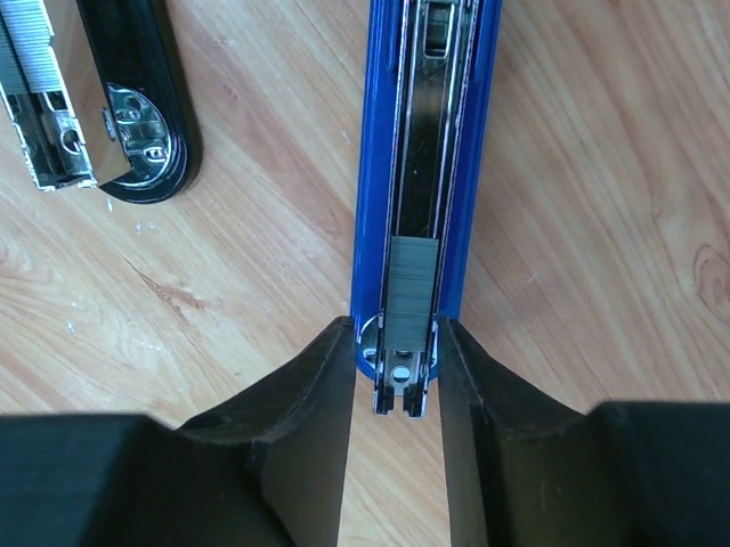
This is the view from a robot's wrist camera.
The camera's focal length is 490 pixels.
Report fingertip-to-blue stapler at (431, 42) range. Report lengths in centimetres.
Approximately 8.1 cm.

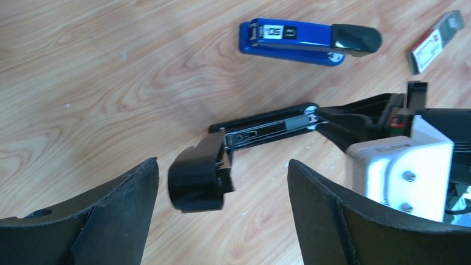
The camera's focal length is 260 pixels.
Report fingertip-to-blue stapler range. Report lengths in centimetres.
Approximately 17.3 cm.

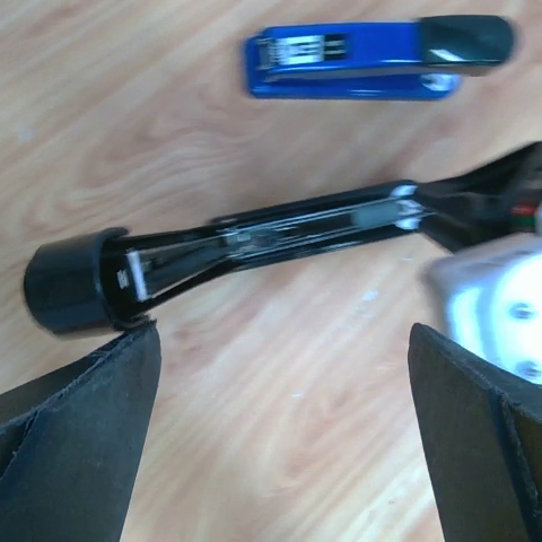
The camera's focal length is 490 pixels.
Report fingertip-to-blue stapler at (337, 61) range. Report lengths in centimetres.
Approximately 16.8 cm.

